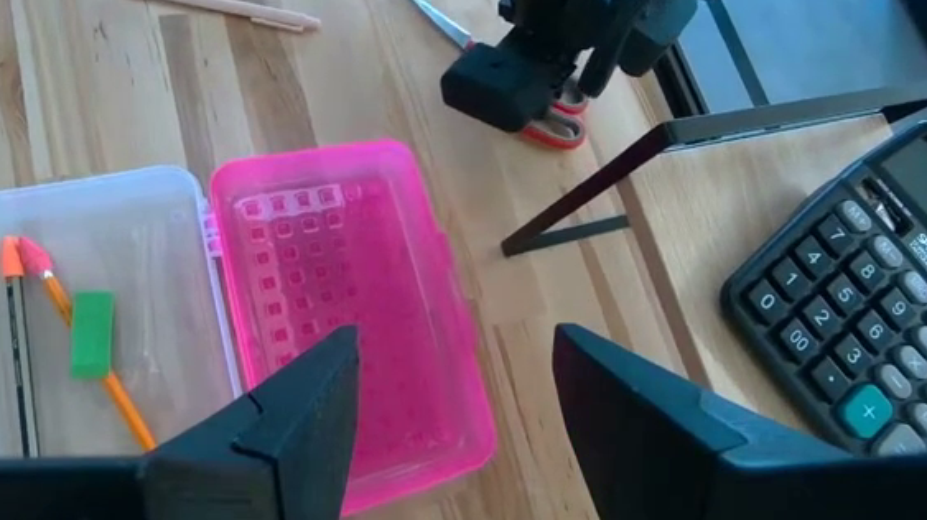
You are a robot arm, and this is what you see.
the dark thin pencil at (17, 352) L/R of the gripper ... Left
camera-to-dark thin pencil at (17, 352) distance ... 30 centimetres
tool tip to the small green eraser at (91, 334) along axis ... 16 centimetres
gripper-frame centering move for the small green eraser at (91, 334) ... Left by 19 centimetres, down by 9 centimetres
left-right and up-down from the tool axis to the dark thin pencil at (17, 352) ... Left by 23 centimetres, down by 10 centimetres
